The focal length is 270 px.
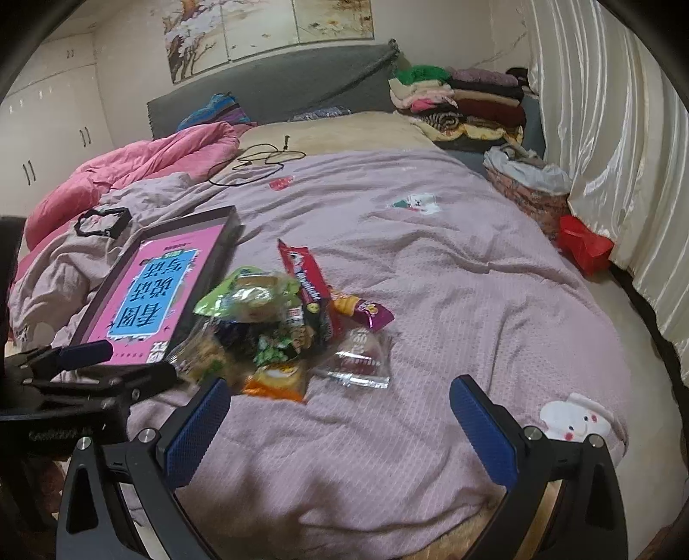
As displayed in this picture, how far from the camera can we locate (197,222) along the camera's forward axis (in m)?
0.412

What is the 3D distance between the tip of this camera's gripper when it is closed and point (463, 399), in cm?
6.0

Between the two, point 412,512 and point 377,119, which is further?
point 377,119

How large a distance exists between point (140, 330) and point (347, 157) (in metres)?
0.611

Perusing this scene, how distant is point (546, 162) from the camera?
3.100 feet

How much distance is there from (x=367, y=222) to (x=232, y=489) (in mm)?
345

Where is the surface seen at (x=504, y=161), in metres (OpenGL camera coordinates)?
(0.877, 0.751, -1.078)

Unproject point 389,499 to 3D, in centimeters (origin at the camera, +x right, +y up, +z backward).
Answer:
(3.1, -13.1, -13.6)

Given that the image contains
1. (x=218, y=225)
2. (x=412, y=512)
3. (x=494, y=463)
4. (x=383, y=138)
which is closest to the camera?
(x=494, y=463)

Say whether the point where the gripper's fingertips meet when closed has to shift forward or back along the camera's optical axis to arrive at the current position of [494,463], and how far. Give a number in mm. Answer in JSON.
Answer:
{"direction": "back", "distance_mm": 65}

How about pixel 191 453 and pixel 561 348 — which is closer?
pixel 191 453

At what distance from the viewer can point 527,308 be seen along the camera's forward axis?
234mm

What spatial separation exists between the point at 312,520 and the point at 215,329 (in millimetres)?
173

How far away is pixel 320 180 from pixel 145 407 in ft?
1.637

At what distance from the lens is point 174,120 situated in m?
1.549

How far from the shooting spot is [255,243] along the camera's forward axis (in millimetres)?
370

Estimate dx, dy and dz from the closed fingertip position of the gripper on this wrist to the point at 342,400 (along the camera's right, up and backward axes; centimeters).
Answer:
(0.0, -4.0, -6.2)

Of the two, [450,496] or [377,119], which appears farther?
[377,119]

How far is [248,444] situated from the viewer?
0.584 ft

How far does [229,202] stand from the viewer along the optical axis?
499 mm

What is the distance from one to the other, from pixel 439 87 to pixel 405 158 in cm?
123.4

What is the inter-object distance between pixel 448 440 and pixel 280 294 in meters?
0.167

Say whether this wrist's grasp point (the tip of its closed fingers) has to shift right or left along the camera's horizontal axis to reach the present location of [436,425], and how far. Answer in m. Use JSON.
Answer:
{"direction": "right", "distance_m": 0.068}

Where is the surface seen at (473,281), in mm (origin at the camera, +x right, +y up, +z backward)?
(150, 23, -274)

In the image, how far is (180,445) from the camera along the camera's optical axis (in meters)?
0.062

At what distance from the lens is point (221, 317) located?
0.648 feet

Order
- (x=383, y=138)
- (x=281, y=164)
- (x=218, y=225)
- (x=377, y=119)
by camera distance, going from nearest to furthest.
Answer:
(x=218, y=225) < (x=281, y=164) < (x=383, y=138) < (x=377, y=119)
